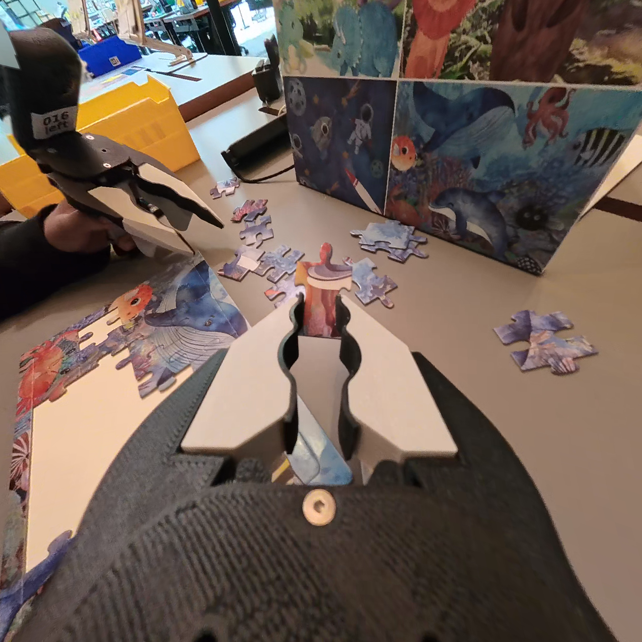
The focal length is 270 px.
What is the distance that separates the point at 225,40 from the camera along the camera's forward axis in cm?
123.9

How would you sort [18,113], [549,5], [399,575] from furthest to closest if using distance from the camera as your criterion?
[18,113] > [549,5] > [399,575]

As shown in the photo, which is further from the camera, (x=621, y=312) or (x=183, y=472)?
(x=621, y=312)

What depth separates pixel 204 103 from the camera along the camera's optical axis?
0.66 meters

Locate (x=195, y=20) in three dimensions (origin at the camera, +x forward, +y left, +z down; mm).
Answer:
(3243, 1508, -3621)

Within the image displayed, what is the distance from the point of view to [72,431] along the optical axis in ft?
0.73

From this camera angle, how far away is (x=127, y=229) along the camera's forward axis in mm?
260

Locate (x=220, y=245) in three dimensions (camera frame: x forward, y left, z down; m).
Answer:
(0.326, 0.122, -0.091)

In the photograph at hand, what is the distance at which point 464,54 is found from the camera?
0.17 metres

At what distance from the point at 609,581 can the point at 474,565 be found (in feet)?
0.48

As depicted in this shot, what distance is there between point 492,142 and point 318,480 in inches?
9.89

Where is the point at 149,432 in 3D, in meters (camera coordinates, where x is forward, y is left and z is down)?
(0.067, 0.042, 0.028)

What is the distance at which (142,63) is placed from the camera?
4.198ft

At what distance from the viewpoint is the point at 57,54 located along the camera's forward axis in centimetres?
20.3

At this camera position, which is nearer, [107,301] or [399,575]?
[399,575]

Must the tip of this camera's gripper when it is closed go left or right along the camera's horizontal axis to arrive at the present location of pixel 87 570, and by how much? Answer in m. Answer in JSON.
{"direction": "left", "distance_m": 0.039}

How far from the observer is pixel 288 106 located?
1.006 ft

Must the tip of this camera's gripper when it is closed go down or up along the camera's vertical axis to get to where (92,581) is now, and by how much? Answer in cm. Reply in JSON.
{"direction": "down", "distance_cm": 5.7}

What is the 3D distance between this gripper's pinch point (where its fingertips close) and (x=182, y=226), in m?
0.26

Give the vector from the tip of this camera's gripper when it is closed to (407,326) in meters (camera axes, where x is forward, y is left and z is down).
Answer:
(0.057, -0.068, 0.019)

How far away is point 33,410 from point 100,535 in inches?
11.71

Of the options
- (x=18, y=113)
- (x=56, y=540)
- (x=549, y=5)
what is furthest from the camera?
(x=18, y=113)

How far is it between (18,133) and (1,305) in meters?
0.20

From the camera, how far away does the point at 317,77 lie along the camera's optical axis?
0.26 metres

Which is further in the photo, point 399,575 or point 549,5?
point 549,5

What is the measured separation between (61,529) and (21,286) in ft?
0.95

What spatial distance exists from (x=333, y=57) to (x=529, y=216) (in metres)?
0.21
